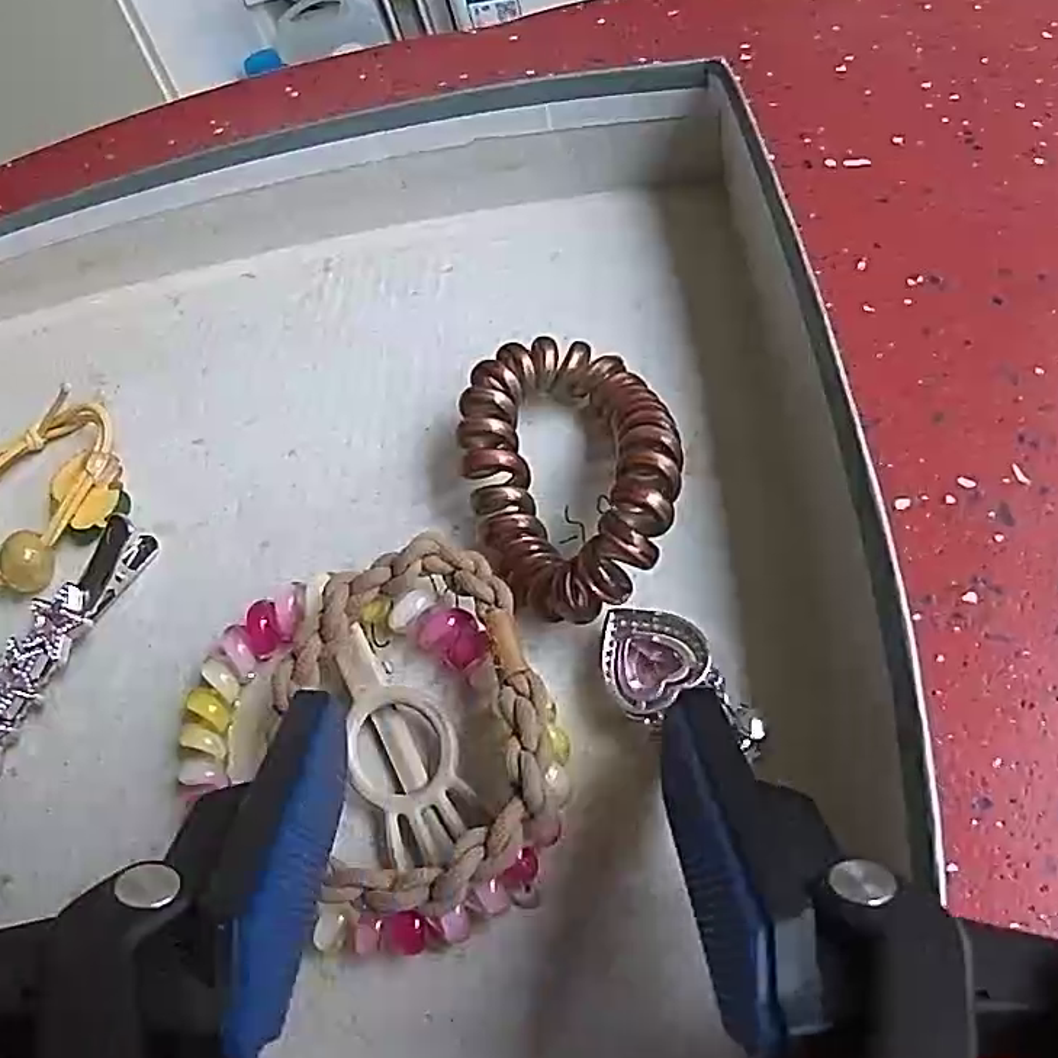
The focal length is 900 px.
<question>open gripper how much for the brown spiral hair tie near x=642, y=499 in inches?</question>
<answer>1.5</answer>
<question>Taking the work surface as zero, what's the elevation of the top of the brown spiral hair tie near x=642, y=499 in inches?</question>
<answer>1.1</answer>
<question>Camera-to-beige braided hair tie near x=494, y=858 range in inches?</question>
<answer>4.8</answer>
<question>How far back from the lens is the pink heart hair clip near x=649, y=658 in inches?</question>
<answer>5.5</answer>
